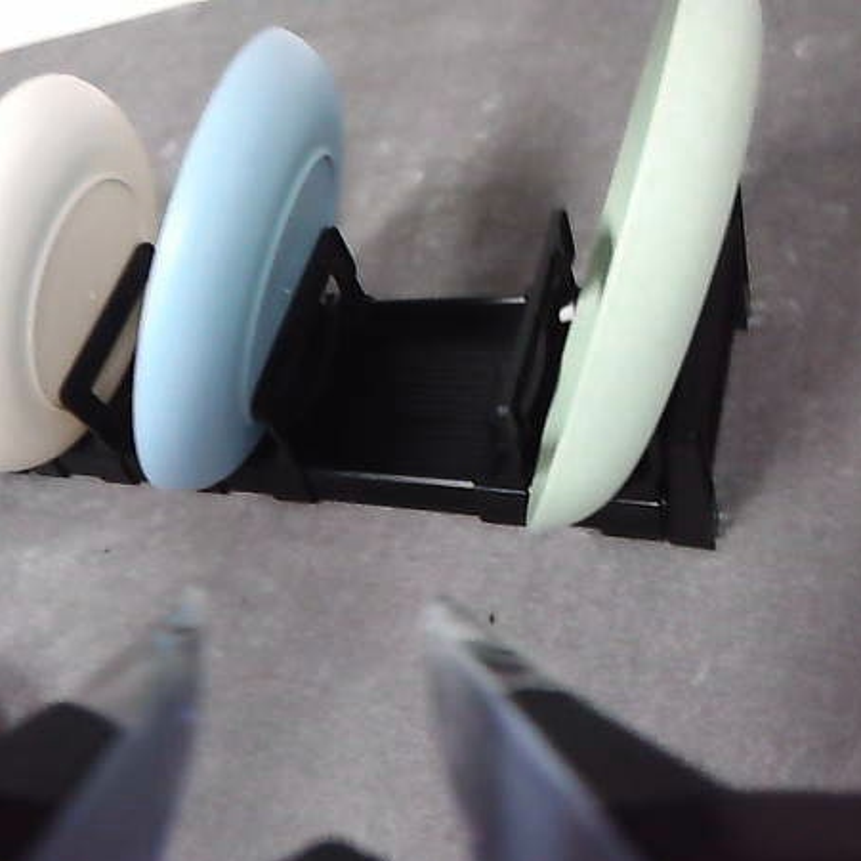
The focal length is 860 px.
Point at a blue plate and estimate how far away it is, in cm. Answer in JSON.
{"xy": [254, 199], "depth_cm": 29.3}
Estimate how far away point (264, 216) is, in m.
0.299
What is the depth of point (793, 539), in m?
0.318
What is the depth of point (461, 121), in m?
0.527
